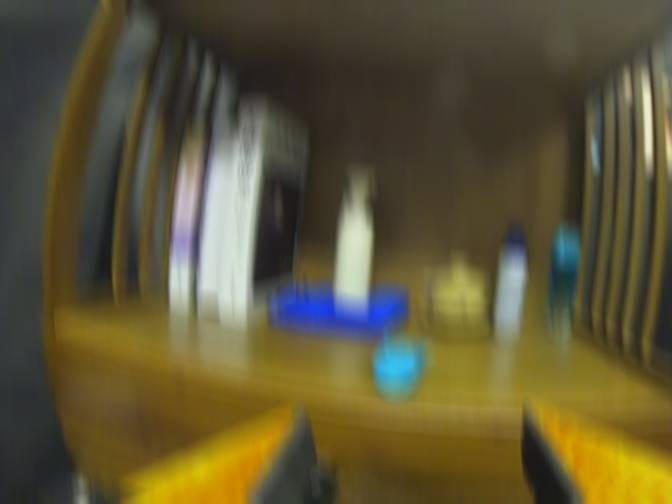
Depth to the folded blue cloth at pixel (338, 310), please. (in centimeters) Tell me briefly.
49.1cm.

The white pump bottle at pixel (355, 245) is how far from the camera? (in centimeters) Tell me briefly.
Estimated at 54.4cm.

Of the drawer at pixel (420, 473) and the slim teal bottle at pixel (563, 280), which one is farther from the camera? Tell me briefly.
The slim teal bottle is the more distant one.

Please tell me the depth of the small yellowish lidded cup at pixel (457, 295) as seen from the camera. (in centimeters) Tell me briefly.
About 49.8cm.

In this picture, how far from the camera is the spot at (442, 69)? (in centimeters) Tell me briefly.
Its depth is about 51.8cm.

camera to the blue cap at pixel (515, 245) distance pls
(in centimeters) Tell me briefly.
I'd say 48.7cm.

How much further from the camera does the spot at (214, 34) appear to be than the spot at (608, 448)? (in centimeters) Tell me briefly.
About 36.8cm.

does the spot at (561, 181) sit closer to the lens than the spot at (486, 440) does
no

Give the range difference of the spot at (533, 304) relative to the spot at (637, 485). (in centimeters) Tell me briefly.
The gap is 50.5cm.

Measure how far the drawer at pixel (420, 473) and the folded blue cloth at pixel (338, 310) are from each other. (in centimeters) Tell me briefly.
Somewhere around 24.7cm.

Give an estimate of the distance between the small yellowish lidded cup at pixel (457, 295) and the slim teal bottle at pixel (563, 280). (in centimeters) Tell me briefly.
About 13.7cm.

